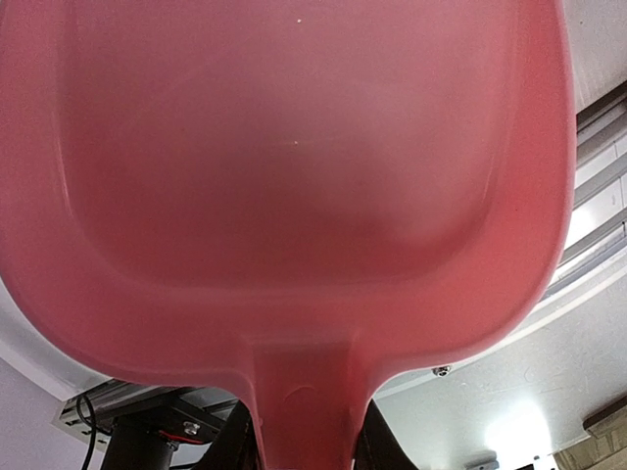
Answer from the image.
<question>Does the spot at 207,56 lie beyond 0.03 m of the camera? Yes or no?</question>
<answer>Yes</answer>
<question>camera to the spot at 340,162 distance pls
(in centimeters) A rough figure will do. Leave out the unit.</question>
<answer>8</answer>
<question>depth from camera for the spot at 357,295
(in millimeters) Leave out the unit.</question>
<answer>88</answer>
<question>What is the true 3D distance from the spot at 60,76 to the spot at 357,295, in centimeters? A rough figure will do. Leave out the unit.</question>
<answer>10</answer>
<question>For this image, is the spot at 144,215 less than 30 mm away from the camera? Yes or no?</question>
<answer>No</answer>
